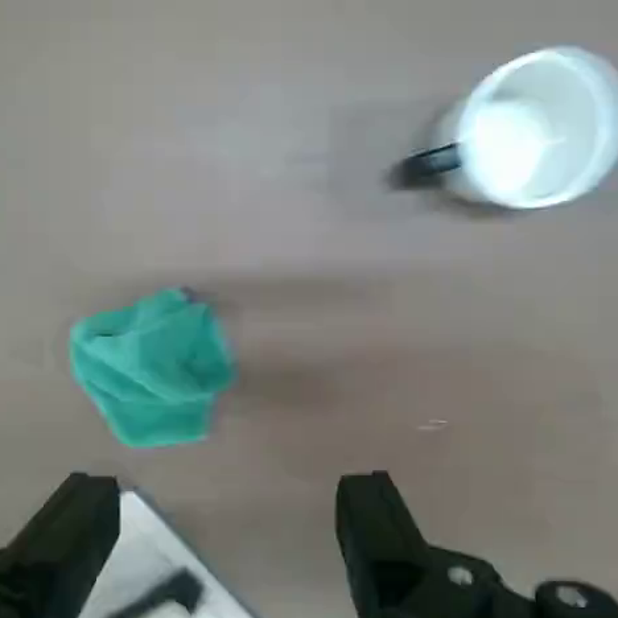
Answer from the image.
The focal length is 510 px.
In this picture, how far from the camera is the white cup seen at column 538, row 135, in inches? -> About 15.1 inches.
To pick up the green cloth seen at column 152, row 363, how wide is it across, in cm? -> About 12.5 centimetres.
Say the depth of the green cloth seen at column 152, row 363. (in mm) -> About 417 millimetres.
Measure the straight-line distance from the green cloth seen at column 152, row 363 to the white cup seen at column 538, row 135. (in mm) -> About 347 millimetres.
